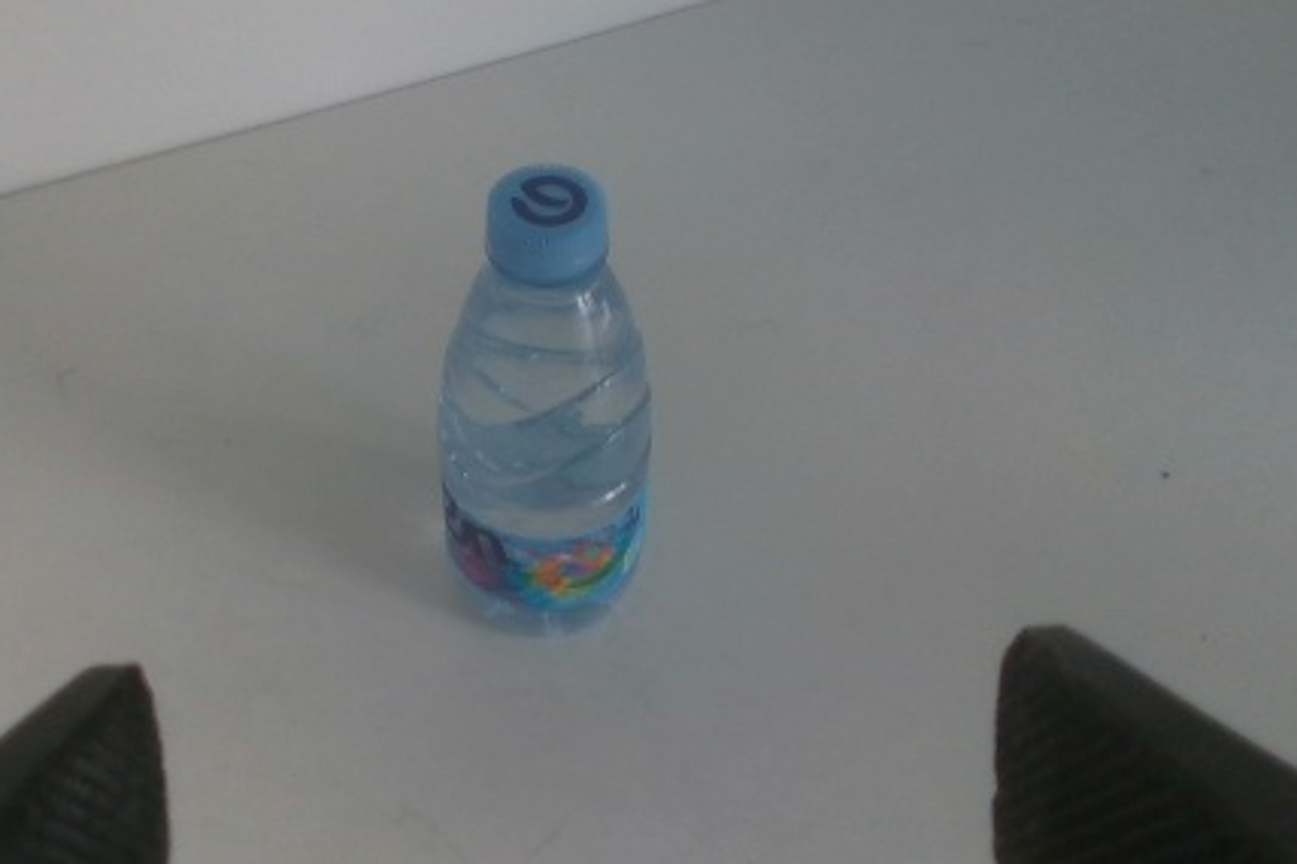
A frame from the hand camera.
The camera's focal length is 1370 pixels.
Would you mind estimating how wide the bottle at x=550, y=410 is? about 5.9 cm
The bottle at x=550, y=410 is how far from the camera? about 35.9 cm
